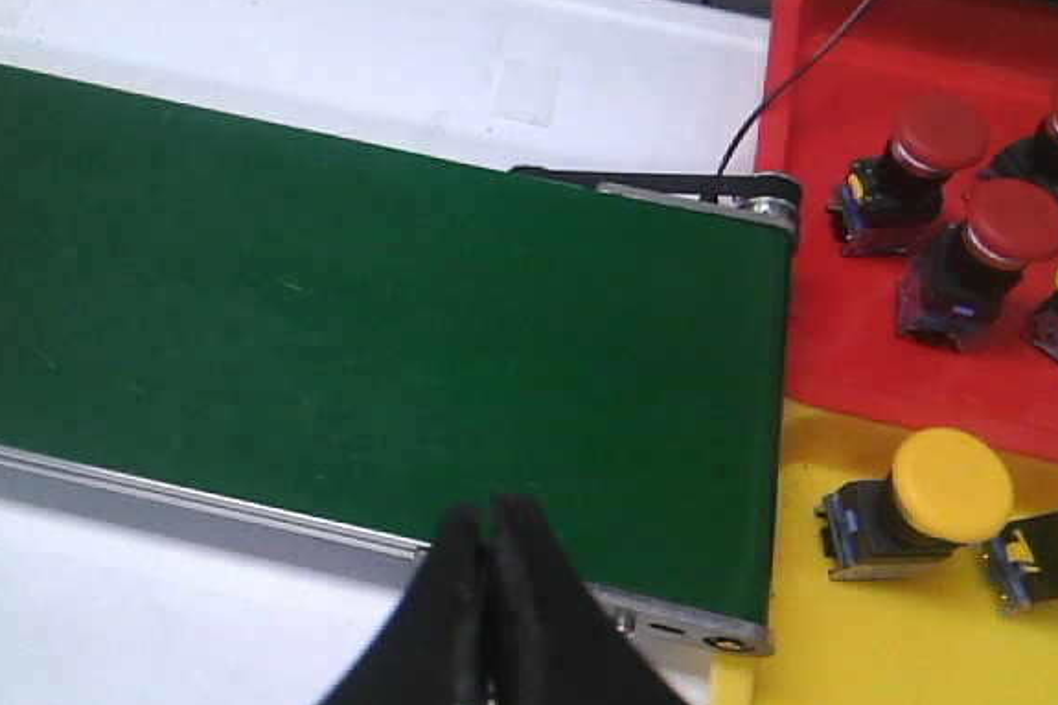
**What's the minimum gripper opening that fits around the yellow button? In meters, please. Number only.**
0.038

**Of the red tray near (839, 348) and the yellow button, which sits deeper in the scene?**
red tray

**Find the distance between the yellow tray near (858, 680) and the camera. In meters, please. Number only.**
0.337

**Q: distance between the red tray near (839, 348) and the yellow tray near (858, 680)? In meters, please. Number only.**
0.137

